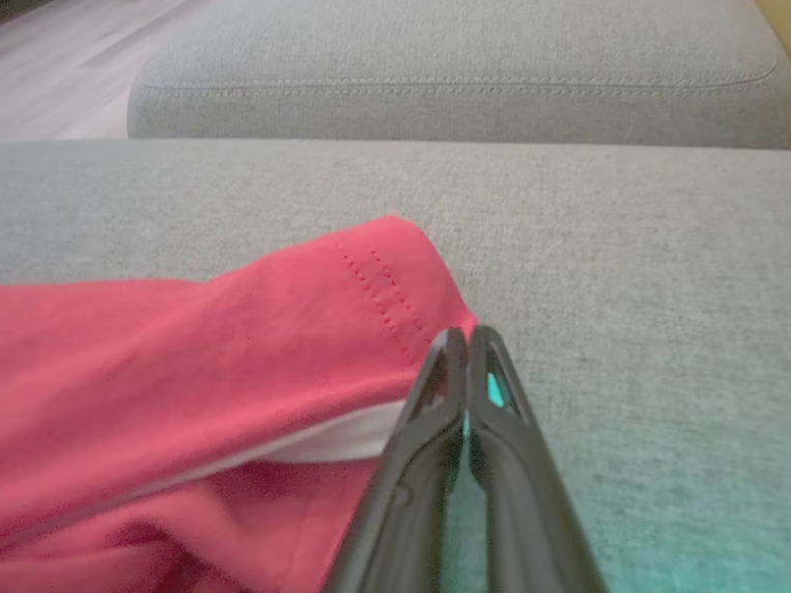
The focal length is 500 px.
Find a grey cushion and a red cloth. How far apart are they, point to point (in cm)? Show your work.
Grey cushion: pixel (534, 19), depth ≈ 36.3 cm
Red cloth: pixel (105, 414), depth ≈ 10.0 cm
Offset in the image plane ≈ 26.2 cm
Depth offset = 36.3 - 10.0 = 26.3 cm
Distance = sqrt(offset in the image plane^2 + depth offset^2) = sqrt(26.2^2 + 26.3^2) = 37.1 cm
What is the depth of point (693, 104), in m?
0.333
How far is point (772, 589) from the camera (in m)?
0.080
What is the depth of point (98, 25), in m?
1.709
